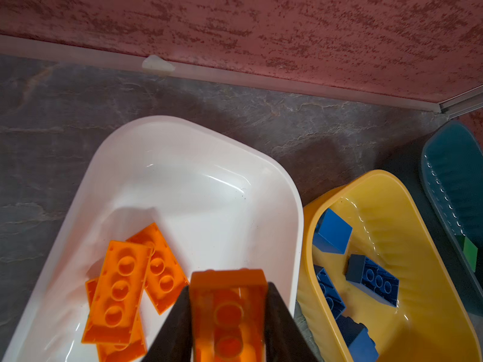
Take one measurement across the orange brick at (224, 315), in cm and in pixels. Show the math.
True size ~ 2.8 cm
Endpoints: (191, 315), (264, 315)
Size in pixels = 264 - 191 = 73 px
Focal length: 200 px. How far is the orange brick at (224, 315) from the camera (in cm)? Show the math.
Distance from the camera = focal length * true size / size in pixels = 200 * 2.8 / 73 = 7.7 cm
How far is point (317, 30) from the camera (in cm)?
22.9
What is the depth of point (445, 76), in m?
0.356
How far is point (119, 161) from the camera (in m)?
0.156
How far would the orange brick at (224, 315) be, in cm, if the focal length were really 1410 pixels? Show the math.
Distance from the camera = focal length * true size / size in pixels = 1410 * 2.8 / 73 = 54.1 cm
